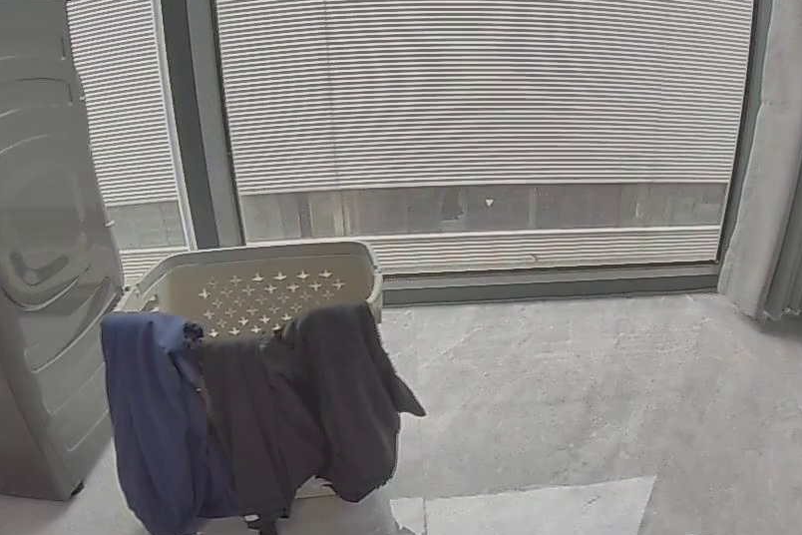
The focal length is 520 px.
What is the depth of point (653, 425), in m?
0.935
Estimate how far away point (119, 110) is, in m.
1.181
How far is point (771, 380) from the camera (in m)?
1.035
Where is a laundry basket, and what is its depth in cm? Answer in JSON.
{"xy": [240, 291], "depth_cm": 88.0}
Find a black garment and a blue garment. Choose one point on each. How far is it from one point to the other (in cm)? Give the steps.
Black garment: pixel (353, 387), depth ≈ 64.9 cm
Blue garment: pixel (174, 472), depth ≈ 65.4 cm
Offset across the image ≈ 29.0 cm
Depth offset = 65.4 − 64.9 = 0.5 cm
Straight-line distance = √(offset across the image² + depth offset²) = √(29.0² + 0.5²) = 29.0 cm
